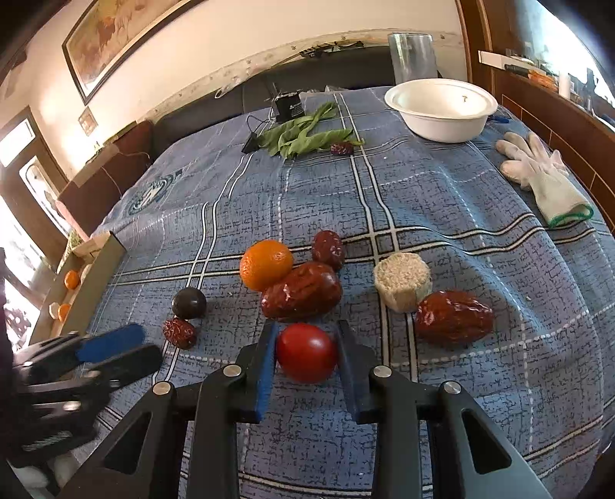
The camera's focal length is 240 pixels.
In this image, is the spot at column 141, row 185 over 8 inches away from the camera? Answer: Yes.
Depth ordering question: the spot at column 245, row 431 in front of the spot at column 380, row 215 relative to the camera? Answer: Yes.
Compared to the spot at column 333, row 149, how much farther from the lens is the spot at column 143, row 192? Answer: Roughly 6.4 inches.
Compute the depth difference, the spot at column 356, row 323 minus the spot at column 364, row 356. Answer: Roughly 1.6 inches.
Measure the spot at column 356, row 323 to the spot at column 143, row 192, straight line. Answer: Roughly 19.9 inches.
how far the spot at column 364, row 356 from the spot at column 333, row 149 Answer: Roughly 9.1 inches.
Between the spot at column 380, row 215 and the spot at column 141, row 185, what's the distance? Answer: Roughly 21.4 inches.
